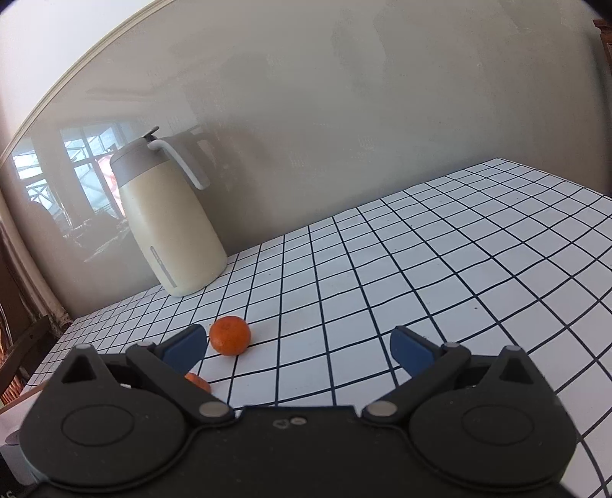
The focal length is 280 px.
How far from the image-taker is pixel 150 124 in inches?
18.07

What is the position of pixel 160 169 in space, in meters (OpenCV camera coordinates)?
(-0.220, -0.144, 0.395)

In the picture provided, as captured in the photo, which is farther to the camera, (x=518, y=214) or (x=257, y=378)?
(x=518, y=214)

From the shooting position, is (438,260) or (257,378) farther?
(438,260)

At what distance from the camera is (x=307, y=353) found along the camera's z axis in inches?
9.74

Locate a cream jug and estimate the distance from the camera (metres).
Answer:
(168, 226), 0.412 metres

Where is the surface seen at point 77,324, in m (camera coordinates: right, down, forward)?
(-0.593, 0.169, 0.580)

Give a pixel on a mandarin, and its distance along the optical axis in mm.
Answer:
(230, 335), 266 mm

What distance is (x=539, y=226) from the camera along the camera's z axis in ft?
0.81

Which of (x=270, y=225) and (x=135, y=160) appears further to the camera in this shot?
(x=270, y=225)

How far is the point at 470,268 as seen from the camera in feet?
0.82

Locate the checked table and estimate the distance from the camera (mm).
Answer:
(439, 268), 272 mm

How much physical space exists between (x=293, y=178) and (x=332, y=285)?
26.4cm

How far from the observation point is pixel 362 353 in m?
0.22

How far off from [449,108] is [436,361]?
55.6 centimetres

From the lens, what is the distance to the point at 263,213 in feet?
1.77

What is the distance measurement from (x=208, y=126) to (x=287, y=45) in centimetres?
21.0

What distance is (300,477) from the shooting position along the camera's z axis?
39 millimetres

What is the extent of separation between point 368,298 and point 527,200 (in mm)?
276

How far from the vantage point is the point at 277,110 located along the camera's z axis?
1.509ft
